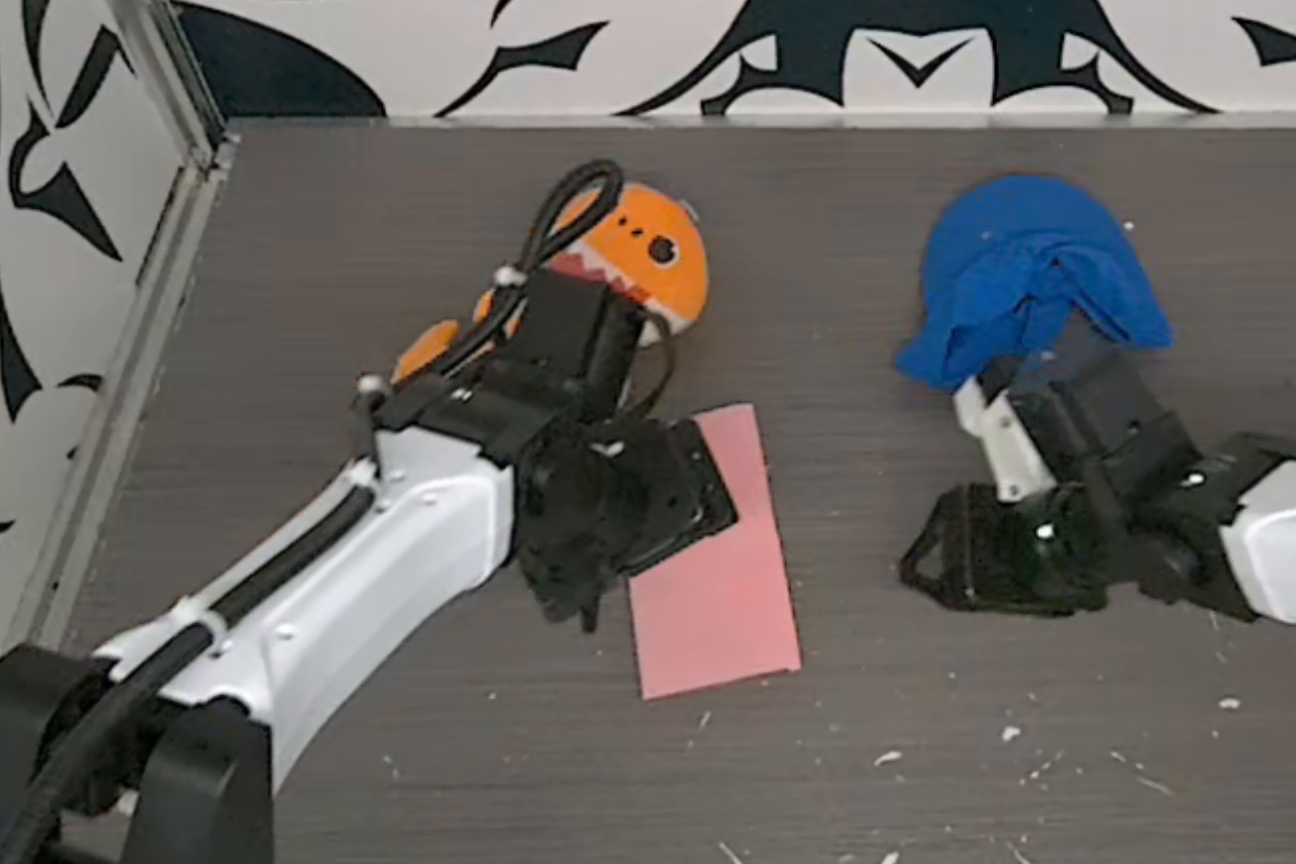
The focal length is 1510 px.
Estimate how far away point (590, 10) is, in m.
1.203
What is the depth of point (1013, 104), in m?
1.285
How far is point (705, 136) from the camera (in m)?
1.272
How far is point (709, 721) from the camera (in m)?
0.919
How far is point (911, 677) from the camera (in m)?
0.934
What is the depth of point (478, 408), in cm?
65.3
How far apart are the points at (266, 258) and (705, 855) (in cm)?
60.0
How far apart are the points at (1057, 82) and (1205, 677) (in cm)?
52.2
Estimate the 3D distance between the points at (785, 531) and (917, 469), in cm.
10.0
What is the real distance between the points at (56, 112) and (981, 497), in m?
0.731
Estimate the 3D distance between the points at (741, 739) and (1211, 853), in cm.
28.2
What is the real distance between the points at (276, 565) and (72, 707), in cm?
7.7
